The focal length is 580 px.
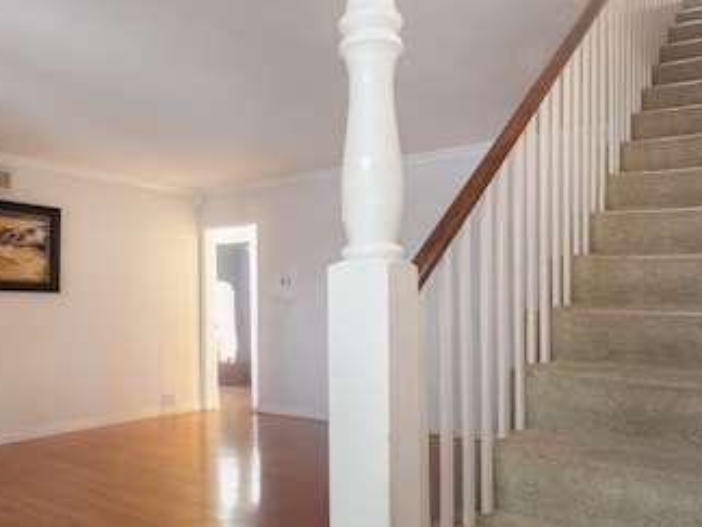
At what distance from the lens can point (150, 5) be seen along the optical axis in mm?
2485

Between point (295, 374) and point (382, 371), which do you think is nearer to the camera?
point (382, 371)

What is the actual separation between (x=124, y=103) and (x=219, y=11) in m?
1.29

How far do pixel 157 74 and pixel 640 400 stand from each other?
2.75m

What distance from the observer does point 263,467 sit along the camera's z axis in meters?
3.78

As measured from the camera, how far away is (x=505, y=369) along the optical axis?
1766 millimetres

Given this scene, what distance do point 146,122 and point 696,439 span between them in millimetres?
3581

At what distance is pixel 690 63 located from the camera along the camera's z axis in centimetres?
337

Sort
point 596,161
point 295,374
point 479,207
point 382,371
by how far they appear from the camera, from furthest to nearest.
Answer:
1. point 295,374
2. point 596,161
3. point 479,207
4. point 382,371

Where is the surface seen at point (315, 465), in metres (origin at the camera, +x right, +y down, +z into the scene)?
(-0.26, 1.38, 3.87)

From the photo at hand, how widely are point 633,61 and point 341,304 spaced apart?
254 cm

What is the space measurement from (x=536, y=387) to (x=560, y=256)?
0.52m

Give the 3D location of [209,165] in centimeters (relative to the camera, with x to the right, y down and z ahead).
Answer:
(-129, -86, 524)

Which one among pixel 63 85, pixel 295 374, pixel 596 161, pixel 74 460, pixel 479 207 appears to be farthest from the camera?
pixel 295 374

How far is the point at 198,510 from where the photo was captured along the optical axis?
9.61 feet

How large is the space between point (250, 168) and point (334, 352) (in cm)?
446

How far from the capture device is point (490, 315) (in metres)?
1.67

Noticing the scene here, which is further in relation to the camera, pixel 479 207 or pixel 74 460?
pixel 74 460

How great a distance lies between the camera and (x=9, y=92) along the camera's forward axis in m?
3.31

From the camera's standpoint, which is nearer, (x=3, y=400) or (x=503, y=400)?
(x=503, y=400)

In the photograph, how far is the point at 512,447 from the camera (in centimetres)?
171

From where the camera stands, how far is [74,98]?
346 centimetres

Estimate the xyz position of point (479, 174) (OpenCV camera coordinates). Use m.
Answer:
(0.33, -0.22, 1.60)
